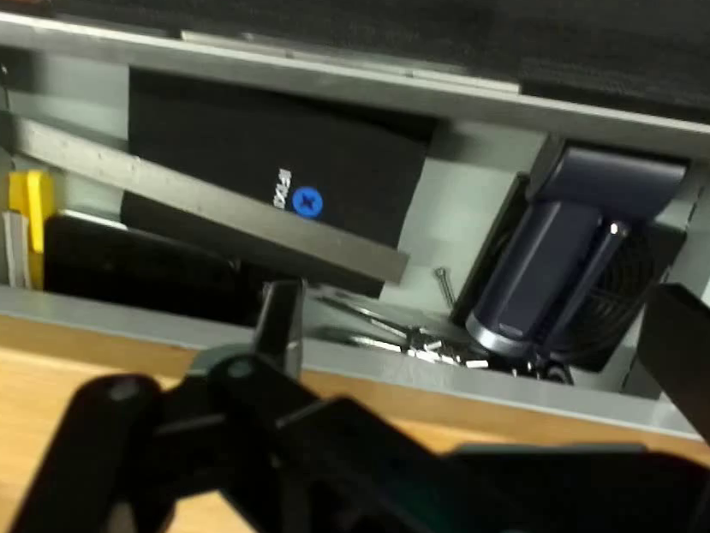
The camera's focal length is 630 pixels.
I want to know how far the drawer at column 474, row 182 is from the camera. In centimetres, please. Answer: 46.3 cm
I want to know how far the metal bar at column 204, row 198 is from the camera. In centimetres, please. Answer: 45.5 cm
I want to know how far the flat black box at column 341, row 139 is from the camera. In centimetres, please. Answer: 43.6 cm
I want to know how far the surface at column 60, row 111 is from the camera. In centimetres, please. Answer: 47.0 cm
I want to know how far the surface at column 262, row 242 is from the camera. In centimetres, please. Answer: 45.9 cm
